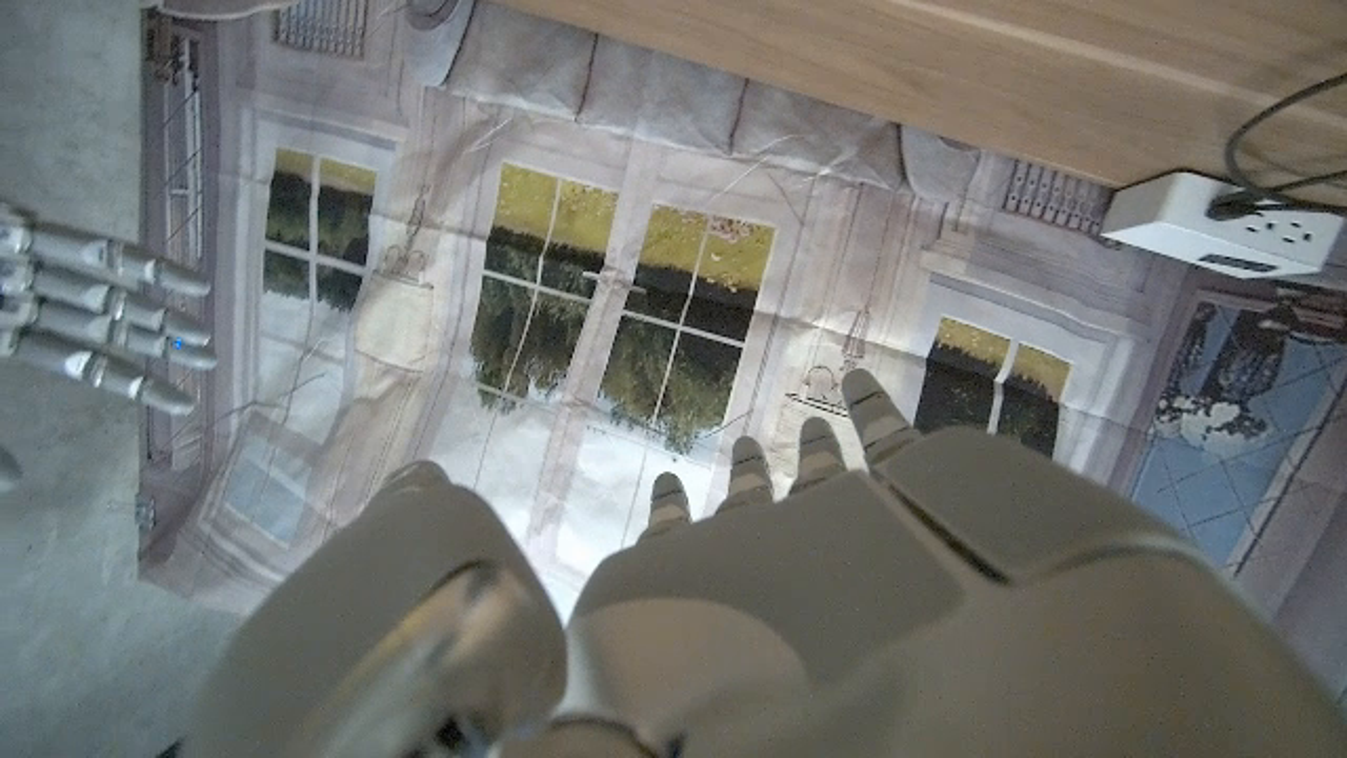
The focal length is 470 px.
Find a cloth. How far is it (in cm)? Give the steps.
Pixel: (661, 97)
Edge pixels: (590, 80), (735, 116)
Size in pixels = √((735 − 590)² + (116 − 80)²) = 149 px
True size ≈ 17.9 cm
Depth = focal length × true size ÷ size in pixels = 470 × 17.9 ÷ 149 = 56.5 cm
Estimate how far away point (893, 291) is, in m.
0.502
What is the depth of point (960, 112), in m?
0.456
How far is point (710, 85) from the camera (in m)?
0.540
